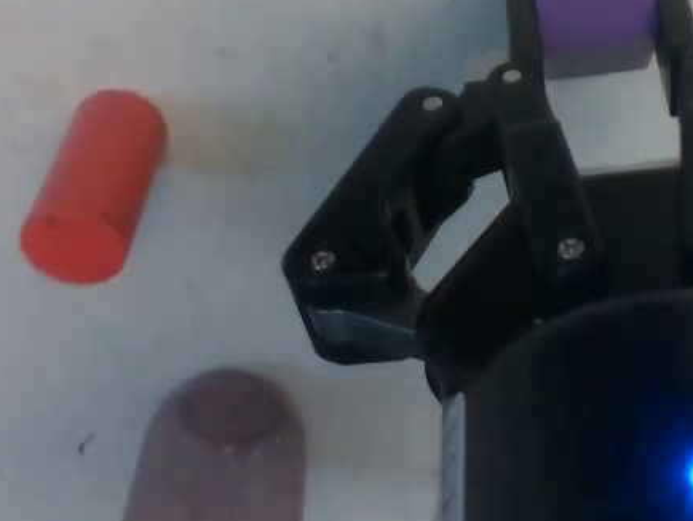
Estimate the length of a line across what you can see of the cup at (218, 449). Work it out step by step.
Real span ≈ 6.5 cm
Opposite edges: (141, 449), (305, 449)
Apparent span = 305 - 141 = 164 px
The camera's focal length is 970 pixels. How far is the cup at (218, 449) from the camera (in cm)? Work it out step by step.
Distance = focal length · real span / apparent span = 970 · 6.5 / 164 = 38.4 cm
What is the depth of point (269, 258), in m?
0.370
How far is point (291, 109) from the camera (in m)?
0.332
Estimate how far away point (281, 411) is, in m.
0.411
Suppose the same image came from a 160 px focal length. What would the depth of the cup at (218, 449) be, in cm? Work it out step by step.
Distance = focal length · real span / apparent span = 160 · 6.5 / 164 = 6.3 cm
